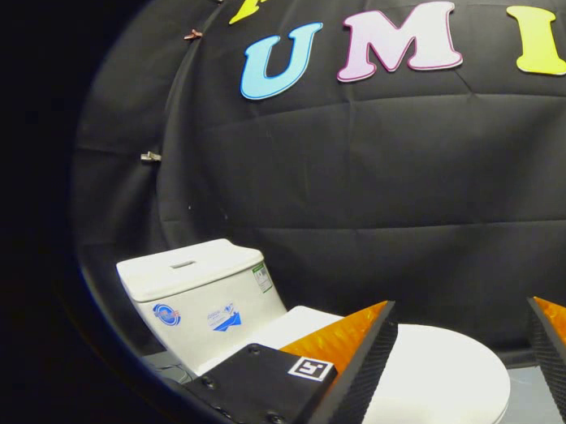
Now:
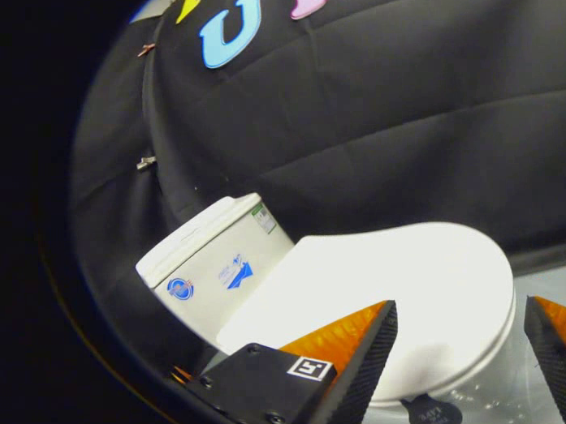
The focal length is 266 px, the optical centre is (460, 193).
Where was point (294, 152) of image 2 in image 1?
[302, 220]
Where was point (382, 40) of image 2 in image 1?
[418, 137]
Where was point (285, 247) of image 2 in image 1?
[277, 311]
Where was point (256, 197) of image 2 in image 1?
[258, 255]
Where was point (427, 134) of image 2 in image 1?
[436, 239]
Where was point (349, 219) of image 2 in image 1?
[338, 298]
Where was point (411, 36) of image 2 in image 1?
[446, 141]
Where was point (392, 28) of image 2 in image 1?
[430, 128]
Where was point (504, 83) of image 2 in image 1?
[519, 203]
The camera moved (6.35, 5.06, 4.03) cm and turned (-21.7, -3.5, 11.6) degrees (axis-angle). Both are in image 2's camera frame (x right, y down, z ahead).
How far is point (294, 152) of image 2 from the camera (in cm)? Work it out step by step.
In image 1: (302, 220)
Lens distortion: too large to triangulate
Estimated depth ≈ 62.2 cm
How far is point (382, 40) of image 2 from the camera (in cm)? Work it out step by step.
In image 1: (418, 137)
Lens distortion: too large to triangulate
Estimated depth ≈ 51.5 cm
